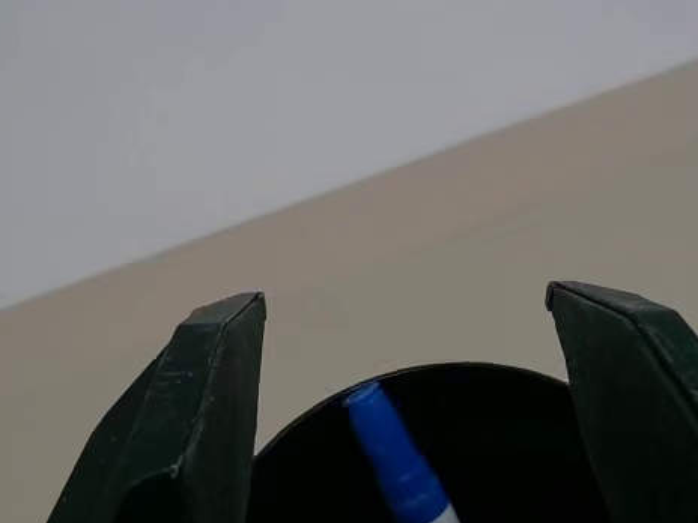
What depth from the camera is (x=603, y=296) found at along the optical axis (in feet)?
0.285

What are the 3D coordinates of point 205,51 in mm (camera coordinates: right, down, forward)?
(-127, -186, 518)

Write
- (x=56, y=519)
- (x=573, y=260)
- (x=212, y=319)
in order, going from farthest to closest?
(x=573, y=260) > (x=212, y=319) > (x=56, y=519)

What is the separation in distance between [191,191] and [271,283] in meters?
0.184

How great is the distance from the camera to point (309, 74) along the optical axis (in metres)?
0.553

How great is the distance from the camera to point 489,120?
2.071ft

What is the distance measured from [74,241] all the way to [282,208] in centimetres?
20.2

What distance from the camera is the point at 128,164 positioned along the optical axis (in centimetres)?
54.1

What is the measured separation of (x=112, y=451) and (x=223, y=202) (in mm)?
534

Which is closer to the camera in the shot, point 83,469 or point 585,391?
point 83,469

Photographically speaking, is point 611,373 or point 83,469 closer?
point 83,469

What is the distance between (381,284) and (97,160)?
0.305 m

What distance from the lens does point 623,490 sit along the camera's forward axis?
0.079 meters

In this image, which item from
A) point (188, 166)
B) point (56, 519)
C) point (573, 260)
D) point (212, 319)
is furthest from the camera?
point (188, 166)

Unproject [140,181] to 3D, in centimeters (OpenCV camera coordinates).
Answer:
(-19.5, -7.5, 55.1)

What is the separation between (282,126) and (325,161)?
57mm

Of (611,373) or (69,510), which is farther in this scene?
(611,373)

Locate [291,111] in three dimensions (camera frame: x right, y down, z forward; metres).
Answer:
(-0.056, -0.144, 0.564)

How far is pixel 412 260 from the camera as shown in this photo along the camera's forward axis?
41.2 centimetres

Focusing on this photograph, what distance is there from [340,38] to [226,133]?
0.457 ft

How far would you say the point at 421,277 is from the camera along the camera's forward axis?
39.0 centimetres

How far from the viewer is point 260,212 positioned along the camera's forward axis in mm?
596

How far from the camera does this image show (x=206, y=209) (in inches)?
22.83
